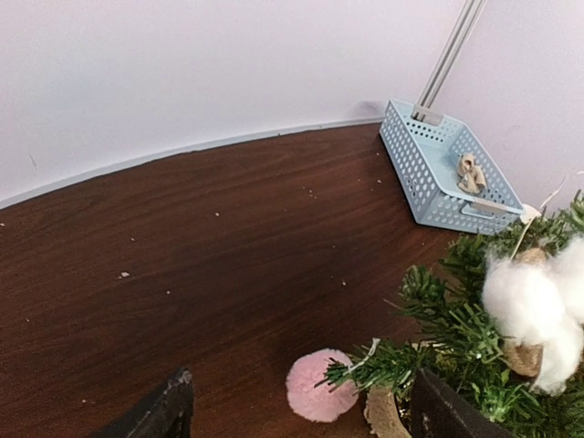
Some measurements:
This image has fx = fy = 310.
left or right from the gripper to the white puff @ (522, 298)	right
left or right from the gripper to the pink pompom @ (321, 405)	right
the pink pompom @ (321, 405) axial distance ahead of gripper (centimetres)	10.5
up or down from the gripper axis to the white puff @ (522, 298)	up
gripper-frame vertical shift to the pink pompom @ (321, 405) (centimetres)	down by 17.4
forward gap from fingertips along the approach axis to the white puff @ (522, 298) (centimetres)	0.9
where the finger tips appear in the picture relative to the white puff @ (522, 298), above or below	below
